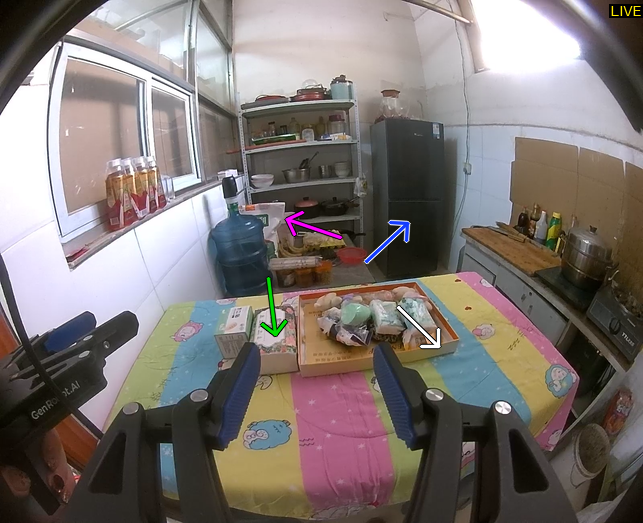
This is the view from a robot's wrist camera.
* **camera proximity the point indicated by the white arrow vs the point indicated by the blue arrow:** point indicated by the white arrow
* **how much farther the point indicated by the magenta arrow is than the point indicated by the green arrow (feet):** 4
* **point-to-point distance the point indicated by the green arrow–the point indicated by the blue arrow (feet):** 6
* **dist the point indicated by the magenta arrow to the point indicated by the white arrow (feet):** 5
